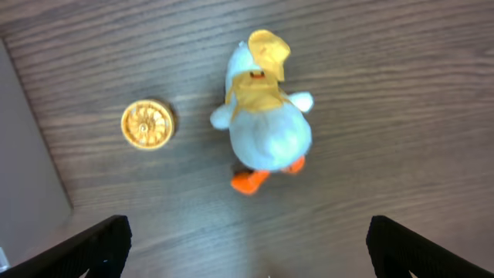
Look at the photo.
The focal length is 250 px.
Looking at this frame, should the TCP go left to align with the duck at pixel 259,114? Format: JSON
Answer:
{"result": false}
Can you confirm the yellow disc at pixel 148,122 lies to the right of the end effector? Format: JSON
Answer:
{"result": false}
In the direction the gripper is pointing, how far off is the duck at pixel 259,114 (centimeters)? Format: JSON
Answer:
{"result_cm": 13.2}
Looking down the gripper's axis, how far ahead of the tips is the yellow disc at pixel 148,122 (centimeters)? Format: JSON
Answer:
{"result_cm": 16.1}
